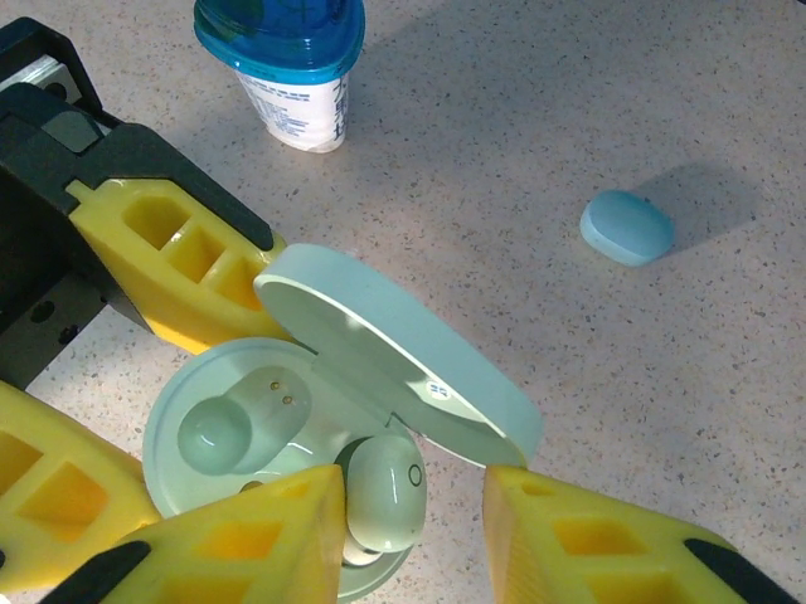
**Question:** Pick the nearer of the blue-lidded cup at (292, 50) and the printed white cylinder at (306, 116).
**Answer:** the blue-lidded cup

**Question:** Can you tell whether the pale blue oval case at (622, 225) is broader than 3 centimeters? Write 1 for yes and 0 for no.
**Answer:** 1

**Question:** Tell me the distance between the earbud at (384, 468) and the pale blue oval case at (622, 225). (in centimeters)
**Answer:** 28.6 centimeters

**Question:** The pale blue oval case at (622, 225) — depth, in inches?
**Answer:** 12.8 inches

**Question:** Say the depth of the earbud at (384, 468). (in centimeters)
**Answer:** 9.4 centimeters

